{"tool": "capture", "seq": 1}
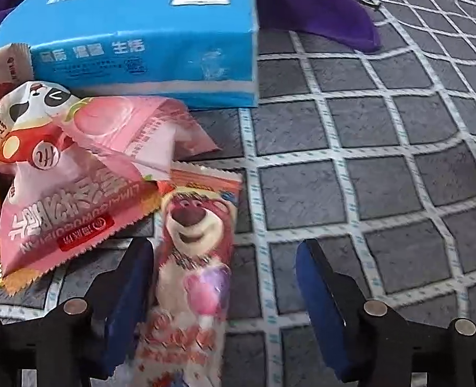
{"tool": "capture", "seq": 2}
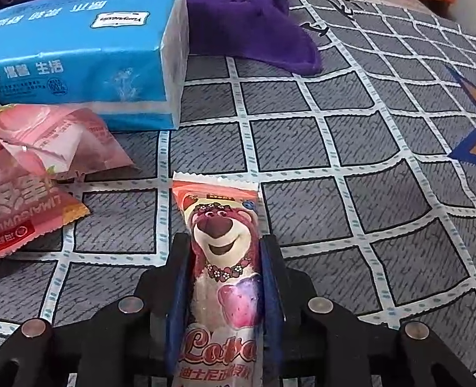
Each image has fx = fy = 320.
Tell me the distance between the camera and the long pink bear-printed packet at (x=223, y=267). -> approximately 10.5 cm
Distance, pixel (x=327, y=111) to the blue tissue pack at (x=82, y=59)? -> approximately 13.3 cm
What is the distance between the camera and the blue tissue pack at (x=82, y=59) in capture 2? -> approximately 12.1 cm
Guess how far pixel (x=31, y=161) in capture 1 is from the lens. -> approximately 10.1 cm
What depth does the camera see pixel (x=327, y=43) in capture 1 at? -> approximately 19.6 cm
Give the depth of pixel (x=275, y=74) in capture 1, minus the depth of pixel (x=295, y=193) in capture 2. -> 3.5 cm
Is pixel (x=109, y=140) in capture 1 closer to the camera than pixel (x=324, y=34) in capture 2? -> yes
